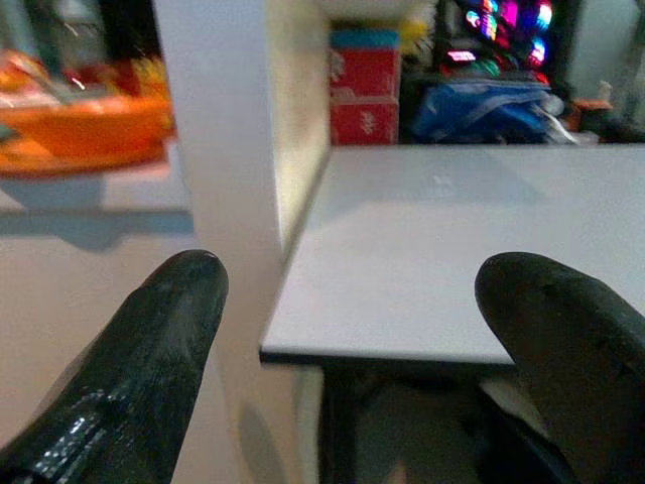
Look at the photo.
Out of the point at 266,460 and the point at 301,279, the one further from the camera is the point at 266,460.
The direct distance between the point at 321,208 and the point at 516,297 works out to 42 cm.
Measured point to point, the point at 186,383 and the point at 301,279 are 26 cm apart.
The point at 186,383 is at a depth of 7 cm.
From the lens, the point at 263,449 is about 50 cm away.
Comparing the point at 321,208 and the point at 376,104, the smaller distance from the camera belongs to the point at 321,208.
